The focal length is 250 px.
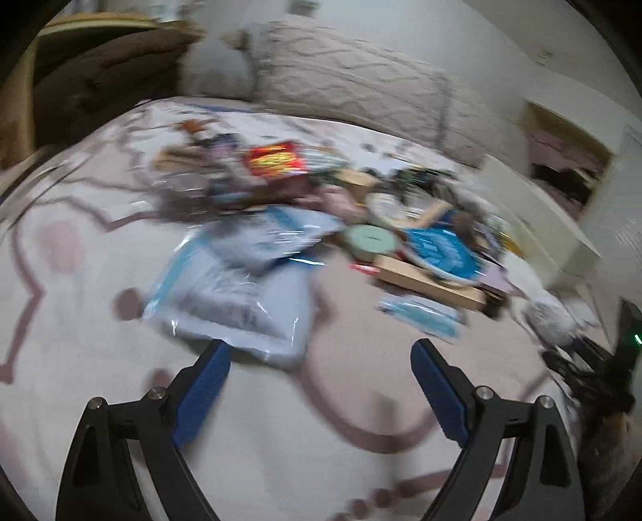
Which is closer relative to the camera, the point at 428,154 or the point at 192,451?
the point at 192,451

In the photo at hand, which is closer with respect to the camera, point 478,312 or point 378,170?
point 478,312

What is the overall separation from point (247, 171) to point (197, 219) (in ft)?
0.181

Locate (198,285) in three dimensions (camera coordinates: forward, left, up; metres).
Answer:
(0.135, 0.072, -0.006)

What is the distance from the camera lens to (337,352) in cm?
14.1

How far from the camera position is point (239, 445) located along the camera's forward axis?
8.8 centimetres

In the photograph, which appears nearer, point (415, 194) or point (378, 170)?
point (415, 194)

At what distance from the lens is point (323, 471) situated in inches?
3.49

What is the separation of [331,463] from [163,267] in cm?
15.3

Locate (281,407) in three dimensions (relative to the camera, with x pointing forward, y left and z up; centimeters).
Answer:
(10.8, 1.8, -6.5)

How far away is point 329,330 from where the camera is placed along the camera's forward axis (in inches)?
6.01

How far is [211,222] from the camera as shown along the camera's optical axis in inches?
7.09

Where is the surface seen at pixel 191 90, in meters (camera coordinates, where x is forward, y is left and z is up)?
(0.566, 0.424, 0.616)

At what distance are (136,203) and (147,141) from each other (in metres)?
0.189

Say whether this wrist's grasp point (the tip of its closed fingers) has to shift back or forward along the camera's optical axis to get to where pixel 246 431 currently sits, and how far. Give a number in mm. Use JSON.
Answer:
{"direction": "back", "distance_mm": 36}

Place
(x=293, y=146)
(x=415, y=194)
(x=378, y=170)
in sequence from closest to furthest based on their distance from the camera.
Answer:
(x=293, y=146) < (x=415, y=194) < (x=378, y=170)

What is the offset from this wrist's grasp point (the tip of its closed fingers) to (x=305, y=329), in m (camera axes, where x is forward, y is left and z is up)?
(0.016, 0.007, 0.002)

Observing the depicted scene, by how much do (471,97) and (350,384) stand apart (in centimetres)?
115.7

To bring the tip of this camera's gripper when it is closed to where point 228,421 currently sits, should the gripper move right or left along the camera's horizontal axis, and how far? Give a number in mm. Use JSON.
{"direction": "left", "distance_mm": 42}

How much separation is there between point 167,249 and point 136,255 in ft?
0.080

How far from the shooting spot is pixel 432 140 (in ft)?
2.556

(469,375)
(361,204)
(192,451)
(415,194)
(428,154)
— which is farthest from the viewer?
(428,154)

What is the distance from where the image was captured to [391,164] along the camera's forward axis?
1.240ft

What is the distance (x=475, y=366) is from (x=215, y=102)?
33.65 inches

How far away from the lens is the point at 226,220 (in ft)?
0.574

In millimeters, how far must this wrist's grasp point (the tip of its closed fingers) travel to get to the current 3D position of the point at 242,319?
43

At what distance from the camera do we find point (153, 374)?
0.316 feet
